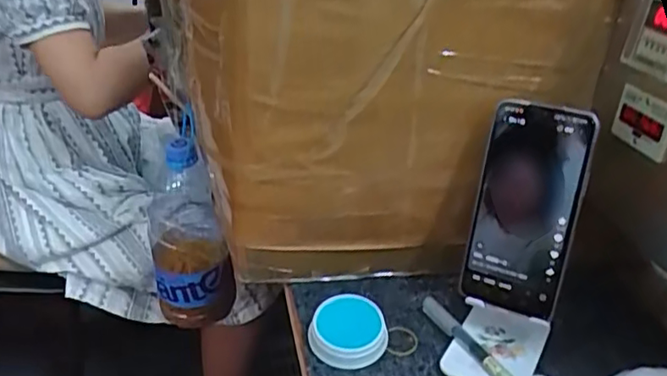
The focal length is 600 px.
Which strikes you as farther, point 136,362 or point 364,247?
point 136,362

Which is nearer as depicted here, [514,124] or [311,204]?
[514,124]

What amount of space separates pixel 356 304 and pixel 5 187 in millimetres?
715

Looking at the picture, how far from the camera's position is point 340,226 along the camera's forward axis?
1.740 feet

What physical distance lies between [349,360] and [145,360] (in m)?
0.825

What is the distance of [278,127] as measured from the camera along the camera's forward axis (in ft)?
1.650

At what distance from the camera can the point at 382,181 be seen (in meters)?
0.509

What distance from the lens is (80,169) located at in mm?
1018

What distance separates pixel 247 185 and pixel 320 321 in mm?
131

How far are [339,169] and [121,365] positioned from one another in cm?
86.5

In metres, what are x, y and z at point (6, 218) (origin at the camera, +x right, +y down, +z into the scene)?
(-0.525, 0.048, 0.964)

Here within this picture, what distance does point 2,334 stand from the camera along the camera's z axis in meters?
1.044

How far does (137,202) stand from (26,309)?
0.928 feet

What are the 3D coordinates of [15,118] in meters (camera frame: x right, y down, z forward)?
(-0.527, -0.114, 0.995)

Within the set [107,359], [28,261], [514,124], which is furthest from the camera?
[107,359]

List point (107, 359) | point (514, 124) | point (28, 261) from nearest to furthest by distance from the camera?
point (514, 124), point (28, 261), point (107, 359)

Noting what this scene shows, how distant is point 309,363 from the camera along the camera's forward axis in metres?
0.472

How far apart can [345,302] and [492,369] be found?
12.6 cm

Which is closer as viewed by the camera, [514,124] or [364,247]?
[514,124]

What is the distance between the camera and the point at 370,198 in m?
0.517

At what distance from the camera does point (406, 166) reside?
0.505m

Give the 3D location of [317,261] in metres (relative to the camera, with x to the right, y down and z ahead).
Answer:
(-0.014, 0.066, 0.545)

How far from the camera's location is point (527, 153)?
0.456 m
